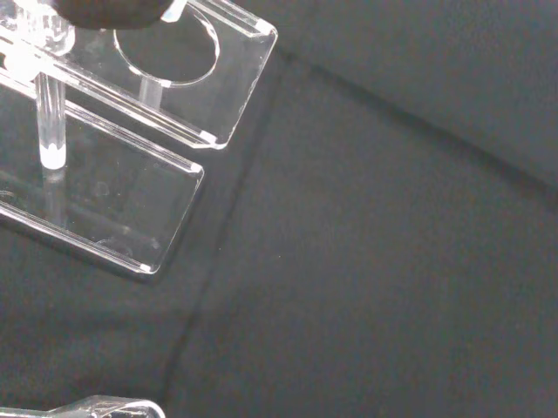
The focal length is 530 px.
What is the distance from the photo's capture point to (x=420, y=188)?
0.507 m

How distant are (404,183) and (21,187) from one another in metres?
0.323

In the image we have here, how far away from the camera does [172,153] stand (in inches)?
16.76

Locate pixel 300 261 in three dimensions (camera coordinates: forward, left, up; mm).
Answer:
(433, -15, -42)

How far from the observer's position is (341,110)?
1.660 feet

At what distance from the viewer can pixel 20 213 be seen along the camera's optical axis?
14.50 inches

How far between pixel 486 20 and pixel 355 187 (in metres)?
0.268

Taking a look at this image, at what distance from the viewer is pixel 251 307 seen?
0.404 metres

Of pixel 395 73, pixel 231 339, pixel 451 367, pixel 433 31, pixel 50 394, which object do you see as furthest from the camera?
pixel 433 31

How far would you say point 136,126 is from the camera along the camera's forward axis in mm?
423

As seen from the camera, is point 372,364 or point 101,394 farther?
point 372,364

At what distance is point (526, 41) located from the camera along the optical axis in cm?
60.1

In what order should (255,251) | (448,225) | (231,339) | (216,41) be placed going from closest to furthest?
(216,41) < (231,339) < (255,251) < (448,225)

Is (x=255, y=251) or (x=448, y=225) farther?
(x=448, y=225)

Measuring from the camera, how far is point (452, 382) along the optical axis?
17.52 inches

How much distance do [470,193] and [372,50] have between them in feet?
0.578

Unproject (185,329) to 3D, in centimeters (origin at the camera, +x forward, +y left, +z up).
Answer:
(38.1, 6.9, -8.6)

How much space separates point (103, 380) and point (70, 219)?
11.3cm

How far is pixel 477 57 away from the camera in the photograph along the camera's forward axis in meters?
0.599

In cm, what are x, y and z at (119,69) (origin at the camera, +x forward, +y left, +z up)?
(22.9, 6.9, 6.0)

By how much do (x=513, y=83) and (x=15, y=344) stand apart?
0.552 meters

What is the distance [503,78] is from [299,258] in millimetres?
342

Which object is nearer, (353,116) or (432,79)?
(353,116)
